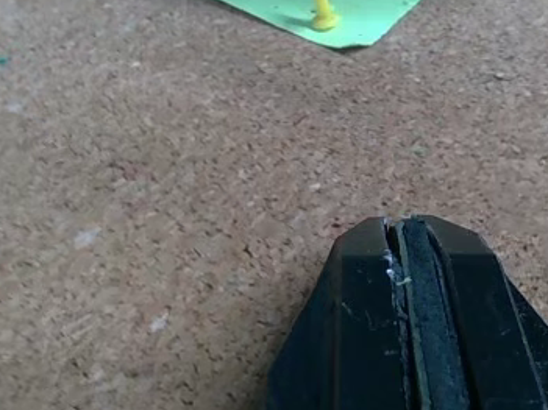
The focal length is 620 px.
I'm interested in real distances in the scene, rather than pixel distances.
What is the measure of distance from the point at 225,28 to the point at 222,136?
0.135ft

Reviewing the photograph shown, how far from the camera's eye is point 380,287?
7.7 cm

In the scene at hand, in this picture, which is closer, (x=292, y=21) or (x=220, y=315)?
(x=220, y=315)

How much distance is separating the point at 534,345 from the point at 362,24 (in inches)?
4.33

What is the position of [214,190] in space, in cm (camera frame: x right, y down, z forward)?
(-1.1, -0.3, 12.3)

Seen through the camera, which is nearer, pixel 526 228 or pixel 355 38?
pixel 526 228

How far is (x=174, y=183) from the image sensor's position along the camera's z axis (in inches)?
4.93

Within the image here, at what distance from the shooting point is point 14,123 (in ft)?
0.46

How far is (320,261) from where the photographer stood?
110 millimetres

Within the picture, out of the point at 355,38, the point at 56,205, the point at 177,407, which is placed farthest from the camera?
the point at 355,38

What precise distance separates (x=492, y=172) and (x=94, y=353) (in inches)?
3.19

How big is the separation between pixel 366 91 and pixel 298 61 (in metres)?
0.02

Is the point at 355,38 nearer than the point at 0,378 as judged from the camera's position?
No

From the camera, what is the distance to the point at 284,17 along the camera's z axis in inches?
6.36

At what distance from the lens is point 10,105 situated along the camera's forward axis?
144 millimetres

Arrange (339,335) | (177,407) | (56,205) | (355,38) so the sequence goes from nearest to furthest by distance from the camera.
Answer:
(339,335), (177,407), (56,205), (355,38)

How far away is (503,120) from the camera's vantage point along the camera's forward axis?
0.430 ft

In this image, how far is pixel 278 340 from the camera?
3.93 inches

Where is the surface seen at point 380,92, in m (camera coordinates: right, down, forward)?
(0.025, -0.026, 0.140)

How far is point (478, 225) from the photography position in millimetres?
112

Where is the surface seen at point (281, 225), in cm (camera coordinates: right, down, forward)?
(0.2, 0.4, 11.6)

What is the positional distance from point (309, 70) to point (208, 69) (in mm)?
24
